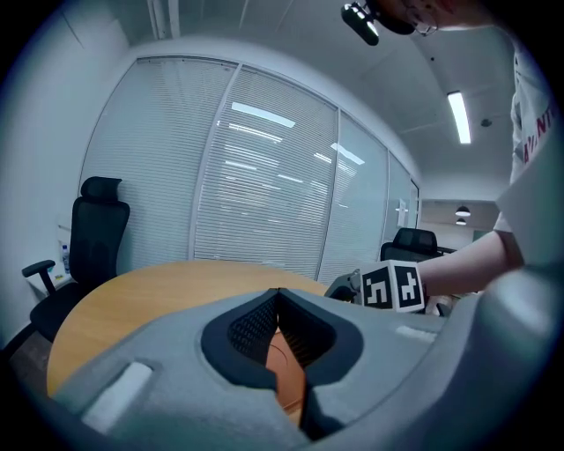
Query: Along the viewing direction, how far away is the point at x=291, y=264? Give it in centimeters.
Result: around 114.0cm
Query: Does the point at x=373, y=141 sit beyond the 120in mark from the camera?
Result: nope
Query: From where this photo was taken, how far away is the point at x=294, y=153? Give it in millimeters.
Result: around 1053mm
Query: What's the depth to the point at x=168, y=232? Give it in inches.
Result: around 30.5in
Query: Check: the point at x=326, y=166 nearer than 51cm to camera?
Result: nope
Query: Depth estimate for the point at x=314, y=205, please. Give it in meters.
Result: around 1.171m
